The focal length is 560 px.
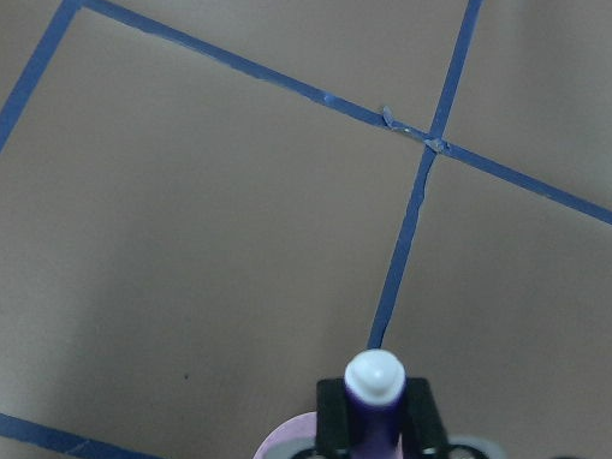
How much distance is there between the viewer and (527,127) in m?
0.396

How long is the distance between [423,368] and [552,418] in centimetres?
9.5

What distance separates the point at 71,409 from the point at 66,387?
0.45 inches

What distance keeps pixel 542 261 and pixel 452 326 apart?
83 millimetres

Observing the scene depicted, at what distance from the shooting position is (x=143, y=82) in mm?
342

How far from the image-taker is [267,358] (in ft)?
1.073

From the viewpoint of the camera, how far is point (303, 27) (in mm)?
373

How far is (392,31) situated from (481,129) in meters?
0.093

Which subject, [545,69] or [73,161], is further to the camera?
[545,69]

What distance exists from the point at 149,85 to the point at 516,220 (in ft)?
0.843

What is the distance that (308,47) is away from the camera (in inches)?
14.59

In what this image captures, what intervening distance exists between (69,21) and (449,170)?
25.8 centimetres

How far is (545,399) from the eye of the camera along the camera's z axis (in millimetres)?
360

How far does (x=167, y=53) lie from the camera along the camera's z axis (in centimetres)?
34.9

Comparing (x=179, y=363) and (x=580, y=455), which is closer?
(x=179, y=363)

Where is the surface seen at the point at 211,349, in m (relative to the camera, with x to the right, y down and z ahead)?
(-0.054, 0.068, 0.322)

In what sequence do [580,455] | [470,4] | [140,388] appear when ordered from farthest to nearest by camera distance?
[470,4], [580,455], [140,388]

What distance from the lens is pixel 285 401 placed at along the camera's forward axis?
0.325m

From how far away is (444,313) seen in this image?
0.356 m

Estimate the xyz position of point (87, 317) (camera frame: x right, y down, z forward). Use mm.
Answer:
(-119, 48, 311)

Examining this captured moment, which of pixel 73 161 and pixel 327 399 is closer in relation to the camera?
pixel 327 399

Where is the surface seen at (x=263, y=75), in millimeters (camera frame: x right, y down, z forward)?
(-27, -100, 360)

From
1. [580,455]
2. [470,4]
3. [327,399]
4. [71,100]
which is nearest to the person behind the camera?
[327,399]
